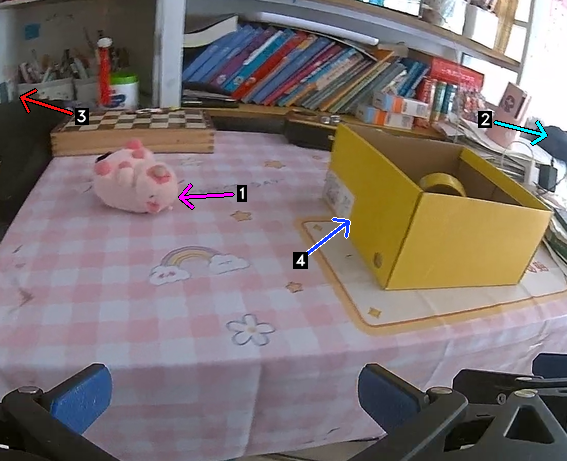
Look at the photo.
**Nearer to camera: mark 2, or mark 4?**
mark 4

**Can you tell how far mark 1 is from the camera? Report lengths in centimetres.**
about 50.7 centimeters

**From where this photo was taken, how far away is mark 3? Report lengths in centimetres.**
about 74.2 centimeters

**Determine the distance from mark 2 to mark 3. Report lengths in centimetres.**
about 183.3 centimeters

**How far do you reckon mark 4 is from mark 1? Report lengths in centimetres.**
about 22.4 centimeters

